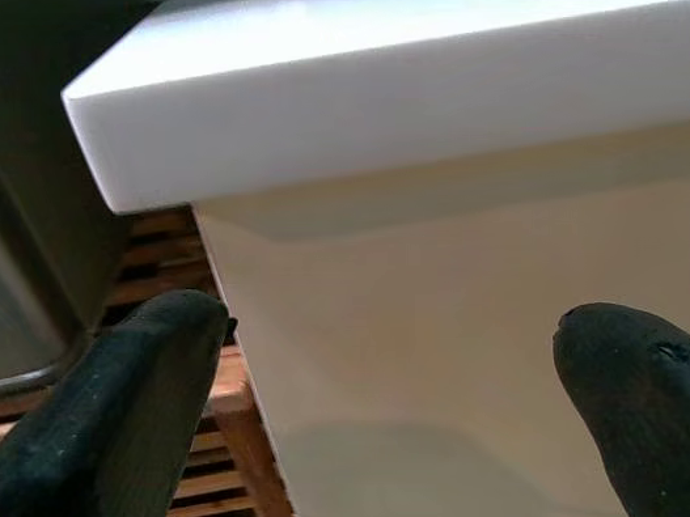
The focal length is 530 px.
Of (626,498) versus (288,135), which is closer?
(626,498)

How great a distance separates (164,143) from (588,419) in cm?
12.4

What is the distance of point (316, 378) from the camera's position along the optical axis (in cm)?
21.2

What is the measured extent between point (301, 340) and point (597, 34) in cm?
13.6

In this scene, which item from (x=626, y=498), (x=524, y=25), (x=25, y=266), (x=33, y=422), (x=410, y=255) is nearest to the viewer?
(x=33, y=422)

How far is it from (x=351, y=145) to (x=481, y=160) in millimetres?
42

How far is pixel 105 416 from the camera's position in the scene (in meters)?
0.062

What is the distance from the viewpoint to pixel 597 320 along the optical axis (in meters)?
0.090

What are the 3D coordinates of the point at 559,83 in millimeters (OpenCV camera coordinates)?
(59, -48, 145)

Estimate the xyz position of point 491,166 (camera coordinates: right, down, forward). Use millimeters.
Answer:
(45, -28, 163)

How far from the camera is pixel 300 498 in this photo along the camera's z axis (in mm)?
259

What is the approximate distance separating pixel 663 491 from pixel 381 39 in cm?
12.1

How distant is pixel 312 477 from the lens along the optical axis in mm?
250

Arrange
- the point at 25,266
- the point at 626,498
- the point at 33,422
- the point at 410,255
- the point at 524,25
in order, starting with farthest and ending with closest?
the point at 25,266 > the point at 410,255 > the point at 524,25 > the point at 626,498 > the point at 33,422

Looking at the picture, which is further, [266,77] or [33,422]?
[266,77]

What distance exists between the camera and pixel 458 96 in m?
0.145

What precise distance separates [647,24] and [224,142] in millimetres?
117

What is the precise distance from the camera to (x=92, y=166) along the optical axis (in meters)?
0.152

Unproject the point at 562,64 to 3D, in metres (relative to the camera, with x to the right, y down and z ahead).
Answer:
(0.059, -0.052, 0.142)

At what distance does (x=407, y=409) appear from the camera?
0.228m

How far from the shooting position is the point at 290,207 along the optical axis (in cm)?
16.7

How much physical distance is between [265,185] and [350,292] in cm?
5.4

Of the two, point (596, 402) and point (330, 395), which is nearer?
point (596, 402)
